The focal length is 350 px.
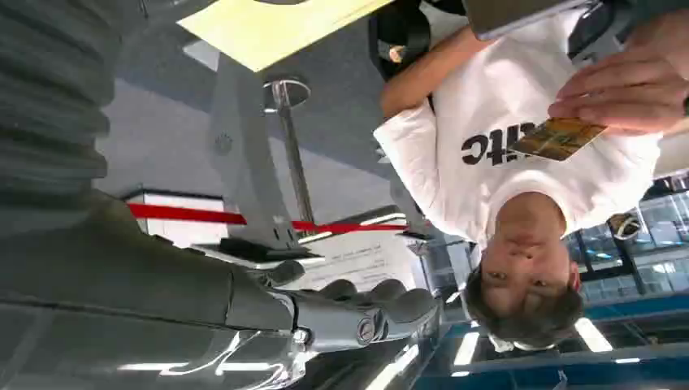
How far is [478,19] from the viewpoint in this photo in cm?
19.1

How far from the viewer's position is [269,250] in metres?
1.296
